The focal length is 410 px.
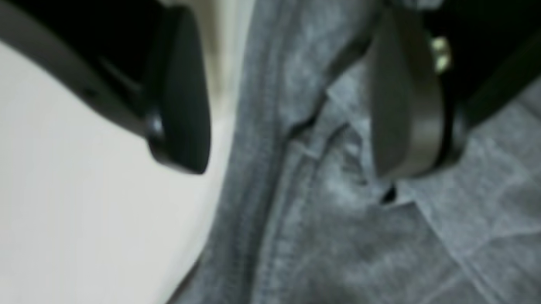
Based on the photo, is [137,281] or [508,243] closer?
[137,281]

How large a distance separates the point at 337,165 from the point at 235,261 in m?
0.05

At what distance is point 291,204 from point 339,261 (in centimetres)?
4.9

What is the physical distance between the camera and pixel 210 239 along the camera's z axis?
14.9 cm

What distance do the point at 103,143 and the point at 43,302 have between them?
46 millimetres

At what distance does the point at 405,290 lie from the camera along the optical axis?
7.40 inches

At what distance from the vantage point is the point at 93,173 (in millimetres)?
129

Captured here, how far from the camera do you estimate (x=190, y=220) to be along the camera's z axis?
0.15 meters

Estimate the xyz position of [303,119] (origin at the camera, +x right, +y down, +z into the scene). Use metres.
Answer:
(0.013, -0.012, 0.157)

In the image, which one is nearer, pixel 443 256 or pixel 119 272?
pixel 119 272

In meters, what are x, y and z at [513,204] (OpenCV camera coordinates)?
(0.123, 0.027, 0.208)

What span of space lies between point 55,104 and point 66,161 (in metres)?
0.02

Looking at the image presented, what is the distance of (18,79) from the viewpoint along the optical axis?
11.7cm

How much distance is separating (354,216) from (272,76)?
0.228 ft

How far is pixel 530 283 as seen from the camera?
0.22 metres

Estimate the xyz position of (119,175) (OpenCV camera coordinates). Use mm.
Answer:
(-47, 7, 133)

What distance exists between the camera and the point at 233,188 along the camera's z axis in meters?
0.15

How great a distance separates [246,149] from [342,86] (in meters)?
0.04

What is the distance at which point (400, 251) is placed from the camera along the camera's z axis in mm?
187

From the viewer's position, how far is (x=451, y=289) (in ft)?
0.68
